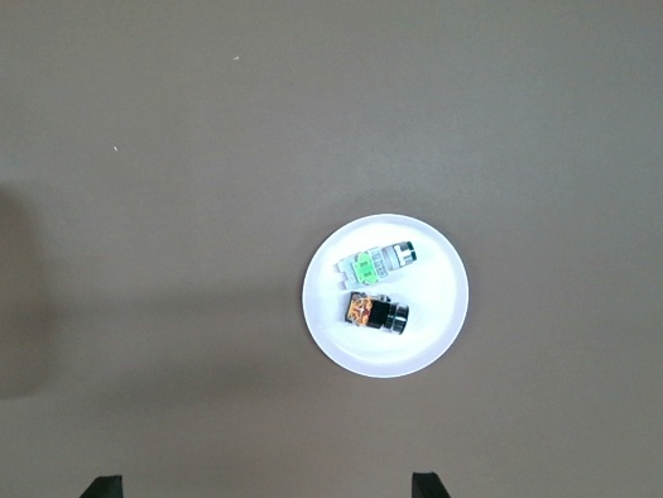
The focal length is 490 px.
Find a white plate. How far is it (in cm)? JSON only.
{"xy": [432, 285], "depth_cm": 55.8}
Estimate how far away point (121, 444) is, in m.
0.602
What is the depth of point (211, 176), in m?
0.548
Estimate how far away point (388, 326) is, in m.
0.542
